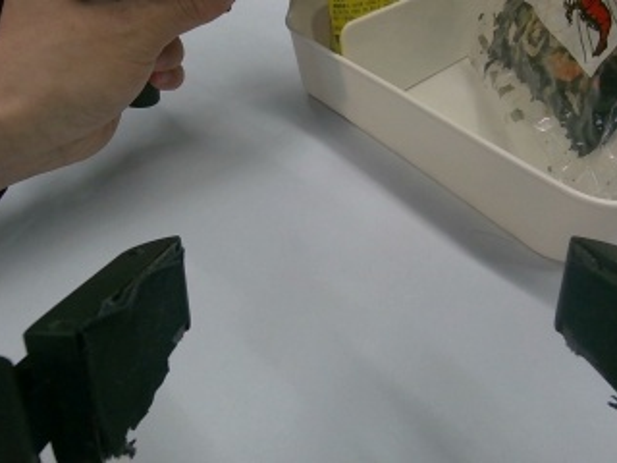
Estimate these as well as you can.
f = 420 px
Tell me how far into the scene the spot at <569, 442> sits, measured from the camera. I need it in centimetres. Measured from the camera, the spot at <569, 442> is 14.3 cm away.
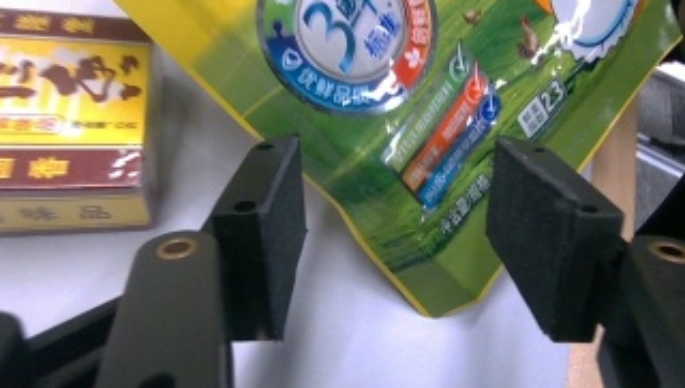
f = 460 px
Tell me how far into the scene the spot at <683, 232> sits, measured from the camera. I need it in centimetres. Measured from the camera, the spot at <683, 232> is 30.2 cm away.
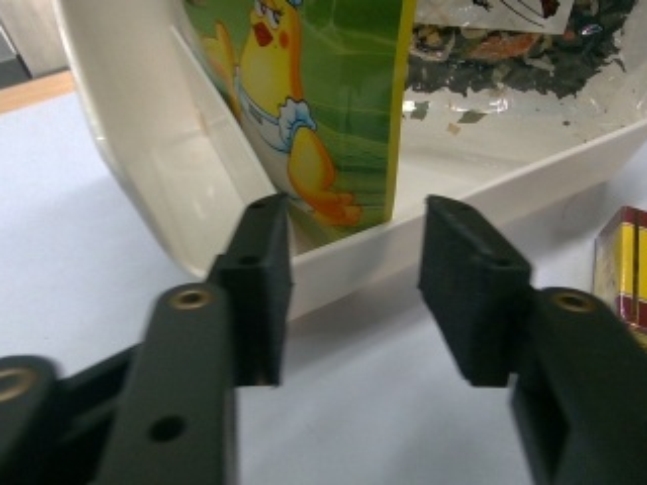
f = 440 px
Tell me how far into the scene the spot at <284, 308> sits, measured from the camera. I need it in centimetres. Measured from the camera, the spot at <284, 308> is 9.6 cm away.
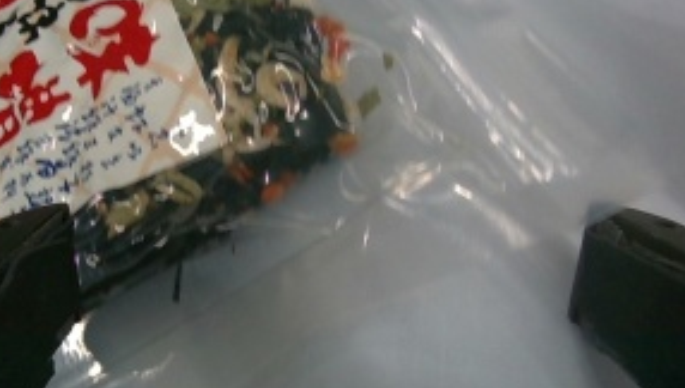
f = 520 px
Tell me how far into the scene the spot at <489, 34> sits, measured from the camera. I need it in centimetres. Measured from the camera, the spot at <489, 34> is 13.3 cm away.
